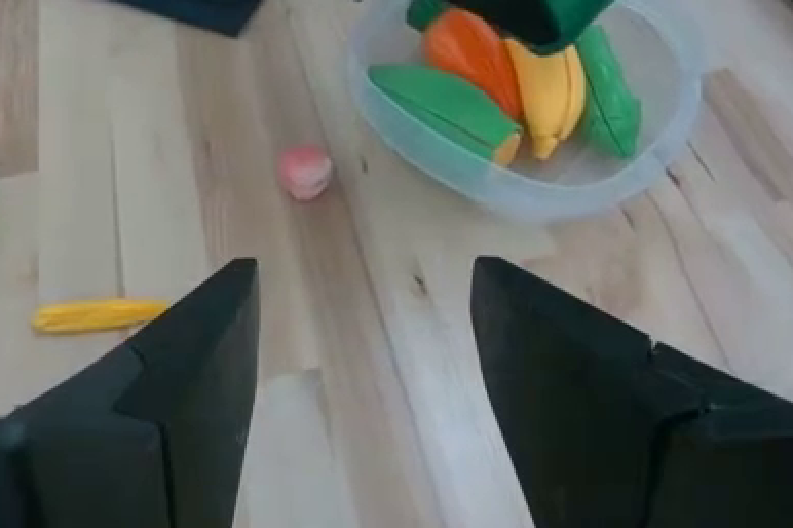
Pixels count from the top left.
I need to move sideways to line up with the yellow banana at <551, 74>, and the move is 12 cm right.
Along the tool axis, the yellow banana at <551, 74> sits beyond the tool tip by 25 cm.
